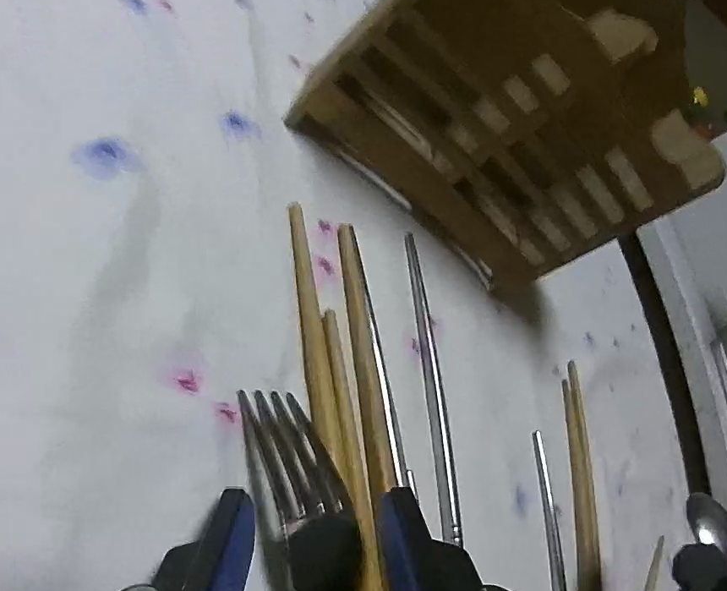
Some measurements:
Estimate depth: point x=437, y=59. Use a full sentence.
From the lens, point x=437, y=59 is about 17.8 cm away.
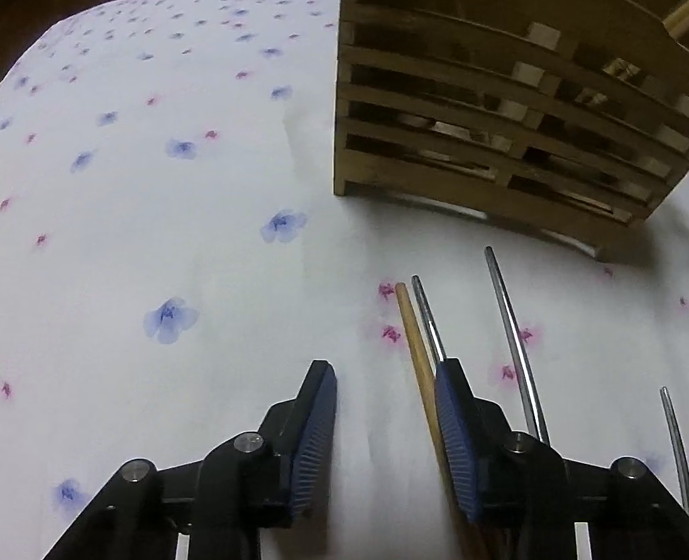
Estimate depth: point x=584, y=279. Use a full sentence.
From the lens, point x=584, y=279 is about 15.3 cm away.
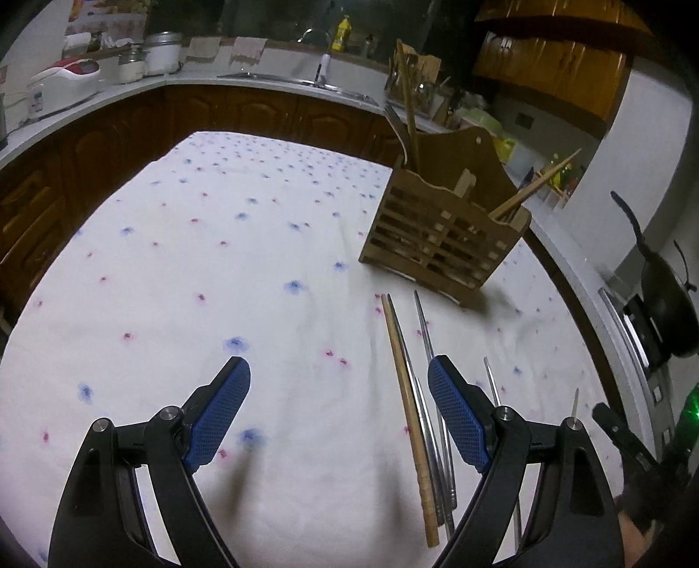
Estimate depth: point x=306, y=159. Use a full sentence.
From the lens, point x=306, y=159 is about 45.6 cm away.
